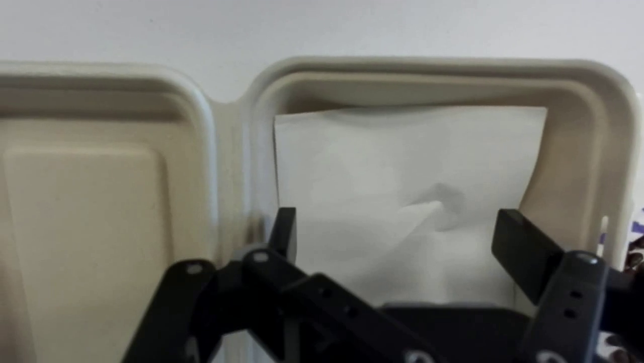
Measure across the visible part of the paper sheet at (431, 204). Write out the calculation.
Physical size ≈ 11.6 cm
Endpoints: (279, 203), (516, 206)
Size in pixels = sqrt((516 - 279)^2 + (206 - 203)^2) = 237 px
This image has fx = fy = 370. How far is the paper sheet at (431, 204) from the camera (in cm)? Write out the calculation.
Depth = focal length * physical size / size in pixels = 370 * 11.6 / 237 = 18.1 cm
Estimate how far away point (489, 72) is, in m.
0.14
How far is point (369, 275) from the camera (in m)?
0.19
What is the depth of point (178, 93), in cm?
14.2
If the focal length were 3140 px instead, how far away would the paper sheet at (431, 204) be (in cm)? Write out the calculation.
Depth = focal length * physical size / size in pixels = 3140 * 11.6 / 237 = 153.7 cm
